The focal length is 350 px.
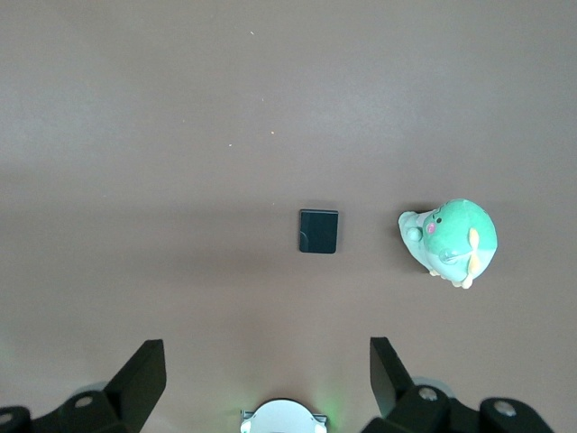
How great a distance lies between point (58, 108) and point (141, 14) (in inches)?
9.45

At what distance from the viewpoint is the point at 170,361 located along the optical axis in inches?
29.72

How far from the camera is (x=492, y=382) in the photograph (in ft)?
2.36

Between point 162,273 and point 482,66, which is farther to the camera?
point 162,273

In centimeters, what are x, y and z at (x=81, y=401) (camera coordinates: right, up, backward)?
(-6.2, -5.5, -10.3)

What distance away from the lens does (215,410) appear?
0.77 meters

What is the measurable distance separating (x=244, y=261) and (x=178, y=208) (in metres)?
0.17

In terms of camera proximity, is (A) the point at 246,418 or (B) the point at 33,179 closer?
(B) the point at 33,179

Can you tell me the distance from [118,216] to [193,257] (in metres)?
0.17

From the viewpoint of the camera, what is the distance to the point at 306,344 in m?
0.73

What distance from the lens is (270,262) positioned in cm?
69.7

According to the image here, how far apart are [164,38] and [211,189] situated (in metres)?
0.28

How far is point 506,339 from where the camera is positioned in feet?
2.29

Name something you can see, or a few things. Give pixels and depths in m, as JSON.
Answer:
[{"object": "phone", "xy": [318, 232], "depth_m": 0.667}]

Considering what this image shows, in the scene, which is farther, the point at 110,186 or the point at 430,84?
the point at 110,186

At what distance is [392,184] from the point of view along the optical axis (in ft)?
2.14

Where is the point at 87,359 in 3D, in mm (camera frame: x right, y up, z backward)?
(-450, -314, -767)

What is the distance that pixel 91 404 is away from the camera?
4.01 inches
